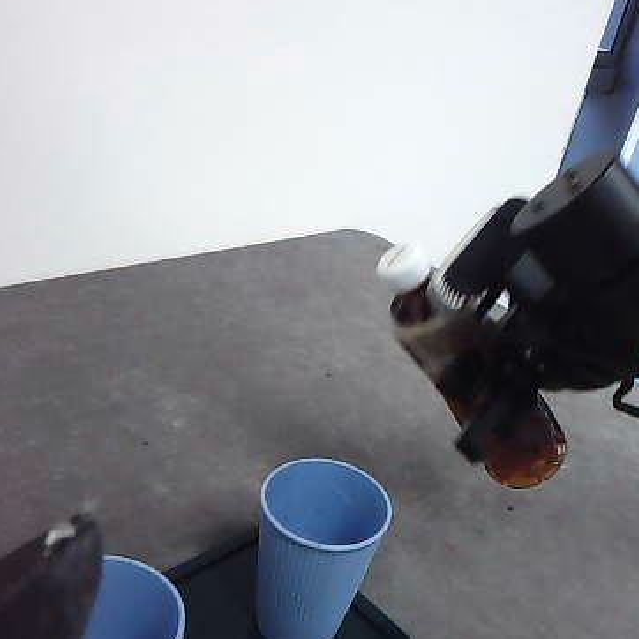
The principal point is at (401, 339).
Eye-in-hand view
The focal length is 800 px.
What would the camera-frame (x right, y down, z forward) coordinates of the blue cup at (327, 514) be, in mm, if you shifted the origin to the gripper's fingertips?
[-52, 90, 429]
Using a camera-centered coordinate system with x right, y down, z forward, where is the bottle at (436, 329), in mm?
[22, -7, 495]
